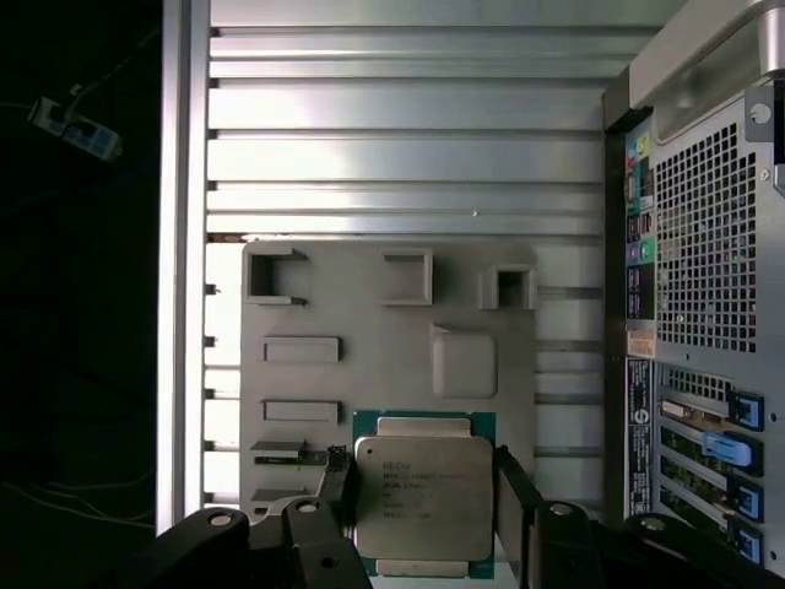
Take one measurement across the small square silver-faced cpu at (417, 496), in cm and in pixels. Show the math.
Real size: about 4.0 cm
Edges: (359, 496), (492, 496)
Size in the image = 492 - 359 = 133 px
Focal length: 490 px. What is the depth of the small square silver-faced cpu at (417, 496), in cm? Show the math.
Distance from the camera = focal length * real size / size in the image = 490 * 4.0 / 133 = 14.7 cm
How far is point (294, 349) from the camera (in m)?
0.351
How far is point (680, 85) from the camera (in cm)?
27.0
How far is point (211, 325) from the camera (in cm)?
37.1
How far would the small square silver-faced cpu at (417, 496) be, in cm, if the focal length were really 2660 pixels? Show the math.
Distance from the camera = focal length * real size / size in the image = 2660 * 4.0 / 133 = 80.0 cm
